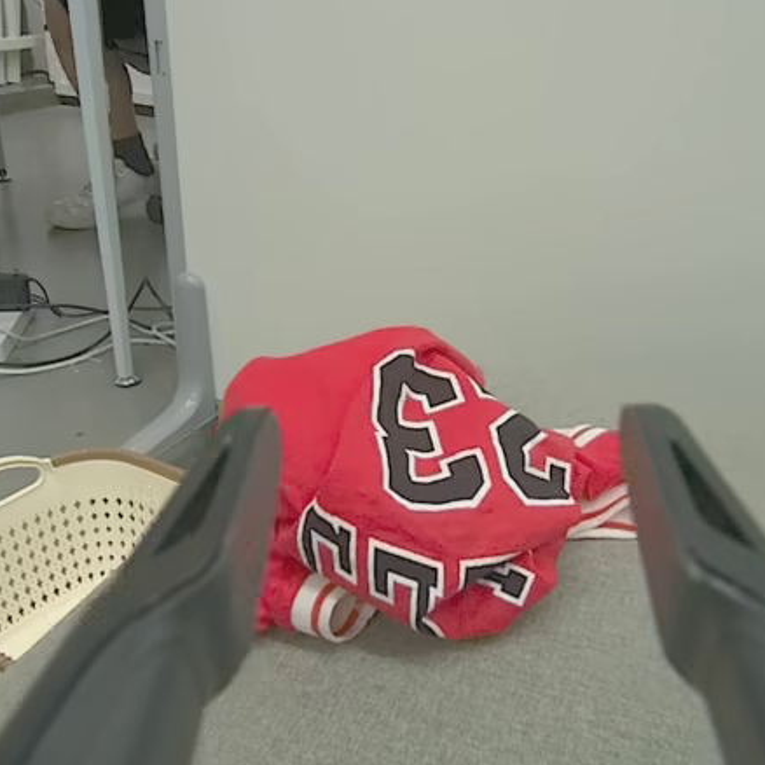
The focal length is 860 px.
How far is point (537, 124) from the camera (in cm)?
83.9
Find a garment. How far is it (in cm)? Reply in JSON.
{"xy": [435, 500], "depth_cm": 30.5}
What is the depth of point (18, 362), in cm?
143.5
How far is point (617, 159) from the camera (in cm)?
82.4
